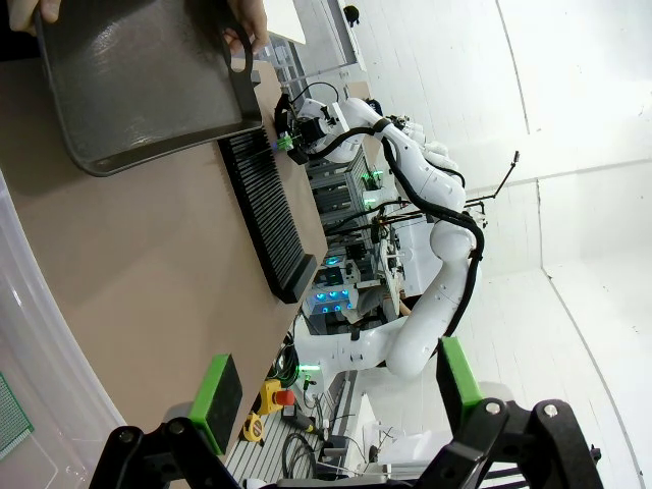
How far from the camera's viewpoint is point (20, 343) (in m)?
0.241

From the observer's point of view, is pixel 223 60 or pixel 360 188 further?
pixel 360 188

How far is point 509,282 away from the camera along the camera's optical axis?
15.456ft

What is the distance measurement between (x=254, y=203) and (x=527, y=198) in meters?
4.478

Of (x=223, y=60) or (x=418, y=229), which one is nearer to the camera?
(x=223, y=60)

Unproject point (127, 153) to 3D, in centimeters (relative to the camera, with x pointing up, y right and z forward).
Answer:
(10.2, -21.0, 34.5)

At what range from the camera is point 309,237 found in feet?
3.288

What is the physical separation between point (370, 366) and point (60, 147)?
36.63 inches

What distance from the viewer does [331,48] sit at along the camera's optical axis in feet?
11.960

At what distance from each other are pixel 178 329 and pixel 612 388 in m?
3.885

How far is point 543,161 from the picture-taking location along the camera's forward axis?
3929 mm

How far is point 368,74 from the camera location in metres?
3.976

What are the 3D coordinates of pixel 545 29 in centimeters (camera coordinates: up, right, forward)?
(254.8, 253.7, 317.8)

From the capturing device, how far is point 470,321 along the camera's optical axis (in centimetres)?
434.4

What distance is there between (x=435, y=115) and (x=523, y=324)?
8.831ft

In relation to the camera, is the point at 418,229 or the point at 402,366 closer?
the point at 402,366

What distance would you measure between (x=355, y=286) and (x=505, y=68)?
3051 mm

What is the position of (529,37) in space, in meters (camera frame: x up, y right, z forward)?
(2.440, 2.335, 3.287)

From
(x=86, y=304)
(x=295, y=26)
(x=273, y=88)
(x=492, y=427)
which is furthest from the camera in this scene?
(x=295, y=26)

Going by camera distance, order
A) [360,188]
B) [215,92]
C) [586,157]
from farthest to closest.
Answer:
[586,157] → [360,188] → [215,92]

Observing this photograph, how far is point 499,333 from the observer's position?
13.027ft

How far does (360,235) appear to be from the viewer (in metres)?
2.751

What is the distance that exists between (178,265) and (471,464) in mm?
479
